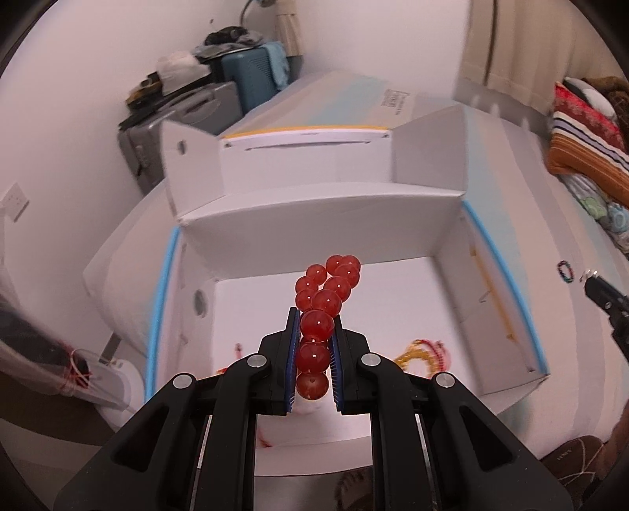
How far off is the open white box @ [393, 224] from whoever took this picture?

It's 27.6 cm away.

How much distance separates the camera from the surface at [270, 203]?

Roughly 23.7 cm.

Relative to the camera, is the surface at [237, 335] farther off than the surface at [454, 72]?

No

